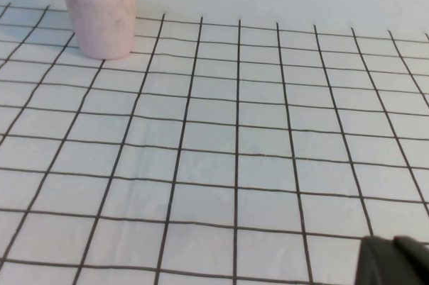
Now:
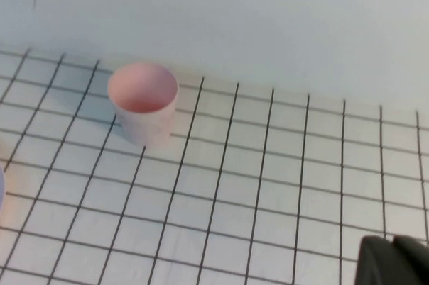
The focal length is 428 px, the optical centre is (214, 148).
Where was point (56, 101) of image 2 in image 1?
[1, 33]
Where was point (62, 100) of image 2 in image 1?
[9, 31]
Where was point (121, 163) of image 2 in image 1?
[76, 73]
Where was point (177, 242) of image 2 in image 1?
[146, 131]
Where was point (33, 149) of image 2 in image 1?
out of view
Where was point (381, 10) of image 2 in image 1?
out of view
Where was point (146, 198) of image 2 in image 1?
[106, 99]
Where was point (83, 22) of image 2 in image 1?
out of view
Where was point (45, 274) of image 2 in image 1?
out of view
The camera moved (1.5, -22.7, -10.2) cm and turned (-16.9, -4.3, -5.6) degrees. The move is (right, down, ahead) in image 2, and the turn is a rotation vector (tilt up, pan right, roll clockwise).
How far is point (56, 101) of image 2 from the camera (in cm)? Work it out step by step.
In image 1: (1, 33)
Lens distortion: small
Without the rotation = (1, 33) rotated by (16.9, 4.3, 5.6) degrees = (33, -134)
Parallax in y = -134 - 101 = -235 px
Pixels from centre = -134 - 148 = -282 px
Depth = (focal length * move down - pixels from centre * move ahead) / parallax = (428 * (-22.7) - (-282) * (-10.2)) / (-235) = (-9715.6 - 2876.4) / (-235) = -12592 / (-235) = 53.6 cm
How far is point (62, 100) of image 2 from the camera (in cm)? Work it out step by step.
In image 1: (9, 31)
Lens distortion: small
Without the rotation = (9, 31) rotated by (16.9, 4.3, 5.6) degrees = (41, -136)
Parallax in y = -136 - 100 = -236 px
Pixels from centre = -136 - 148 = -284 px
Depth = (focal length * move down - pixels from centre * move ahead) / parallax = (428 * (-22.7) - (-284) * (-10.2)) / (-236) = (-9715.6 - 2896.8) / (-236) = -12612.4 / (-236) = 53.4 cm
